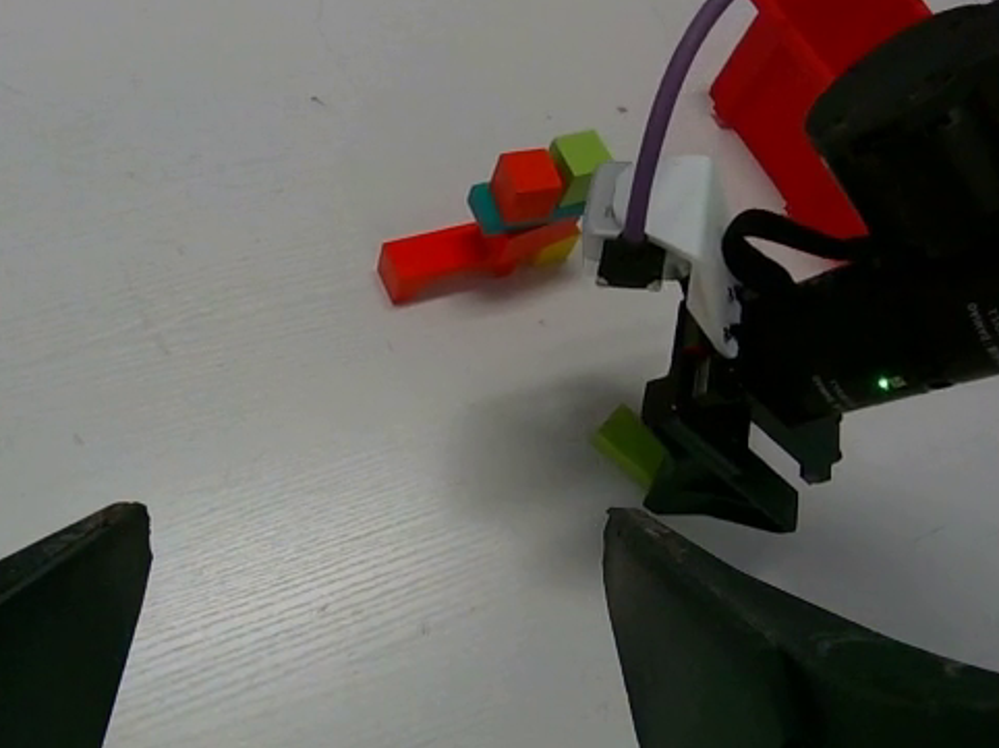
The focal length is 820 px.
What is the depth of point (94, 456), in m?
0.39
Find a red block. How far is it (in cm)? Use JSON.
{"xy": [525, 185], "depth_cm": 39.3}
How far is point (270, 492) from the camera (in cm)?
39.9
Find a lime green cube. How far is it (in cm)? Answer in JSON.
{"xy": [579, 150], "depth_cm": 40.7}
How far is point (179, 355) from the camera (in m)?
0.42
